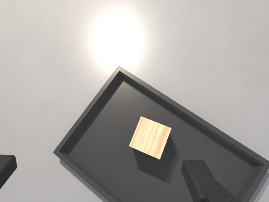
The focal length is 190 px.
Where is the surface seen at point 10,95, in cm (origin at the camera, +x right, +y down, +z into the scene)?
(-16.9, -0.7, 25.5)

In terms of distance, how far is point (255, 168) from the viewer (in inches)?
7.92

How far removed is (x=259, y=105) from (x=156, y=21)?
0.16 meters

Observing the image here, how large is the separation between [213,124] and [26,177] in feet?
0.75

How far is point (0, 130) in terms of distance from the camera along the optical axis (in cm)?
24.4

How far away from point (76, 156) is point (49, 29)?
7.30 inches

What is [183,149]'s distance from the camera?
21.6 centimetres

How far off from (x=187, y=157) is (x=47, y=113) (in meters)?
0.18

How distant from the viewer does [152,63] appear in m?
0.25

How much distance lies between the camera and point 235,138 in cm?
21.6

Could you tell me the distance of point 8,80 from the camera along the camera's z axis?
0.26 m

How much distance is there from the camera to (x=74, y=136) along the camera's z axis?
0.23m

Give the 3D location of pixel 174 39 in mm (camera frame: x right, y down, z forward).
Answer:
(52, -80, 251)

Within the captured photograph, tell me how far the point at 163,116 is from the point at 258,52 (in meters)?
0.14

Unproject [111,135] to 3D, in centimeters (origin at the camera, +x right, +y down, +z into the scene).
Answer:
(-2.7, 4.1, 22.7)

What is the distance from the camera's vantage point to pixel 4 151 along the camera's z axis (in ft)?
0.78

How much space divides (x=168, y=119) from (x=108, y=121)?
71mm

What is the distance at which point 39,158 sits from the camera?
0.758 feet
